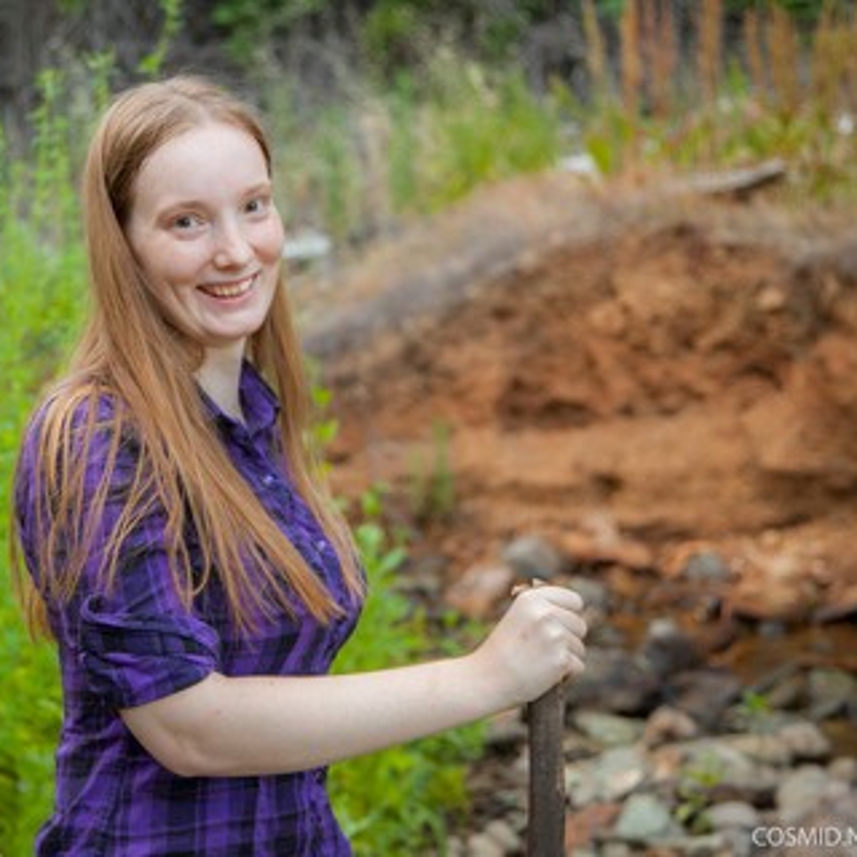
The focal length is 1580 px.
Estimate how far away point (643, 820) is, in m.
4.24
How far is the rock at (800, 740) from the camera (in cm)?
476.2
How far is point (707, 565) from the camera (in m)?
6.20
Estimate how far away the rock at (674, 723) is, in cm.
492.6
